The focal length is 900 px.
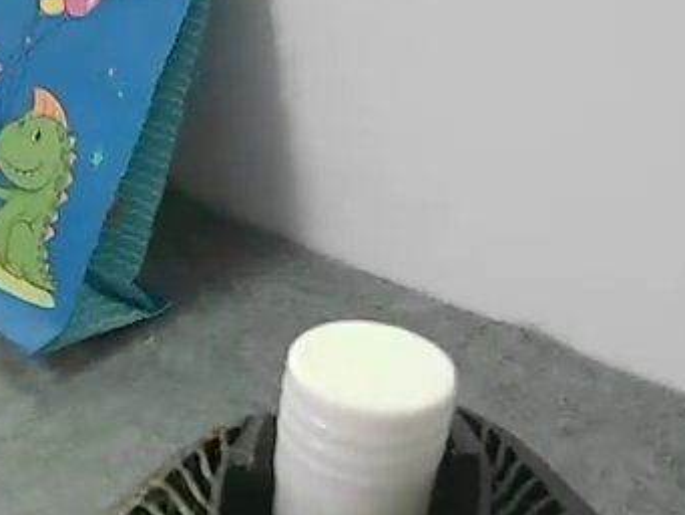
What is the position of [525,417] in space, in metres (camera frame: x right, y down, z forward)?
(0.087, 0.076, 0.427)

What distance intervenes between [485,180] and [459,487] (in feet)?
1.149

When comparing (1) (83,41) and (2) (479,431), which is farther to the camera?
(1) (83,41)

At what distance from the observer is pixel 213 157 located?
1.954ft

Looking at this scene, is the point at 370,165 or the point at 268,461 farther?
the point at 370,165

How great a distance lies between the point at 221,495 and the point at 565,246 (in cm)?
35.4

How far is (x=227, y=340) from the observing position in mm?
503

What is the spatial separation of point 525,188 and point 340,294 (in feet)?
0.448

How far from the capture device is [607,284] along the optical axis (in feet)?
1.425

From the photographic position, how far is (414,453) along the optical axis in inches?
4.40

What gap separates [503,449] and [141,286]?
1.487 feet

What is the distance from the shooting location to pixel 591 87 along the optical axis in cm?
39.3

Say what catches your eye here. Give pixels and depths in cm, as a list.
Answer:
- glue stick (356, 385): 11.1 cm
- blue paper gift bag (49, 121): 50.8 cm

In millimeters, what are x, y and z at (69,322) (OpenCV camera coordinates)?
(-140, 34, 479)

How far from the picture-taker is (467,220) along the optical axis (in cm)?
47.7

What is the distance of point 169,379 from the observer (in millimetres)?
480

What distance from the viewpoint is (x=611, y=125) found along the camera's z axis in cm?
39.5
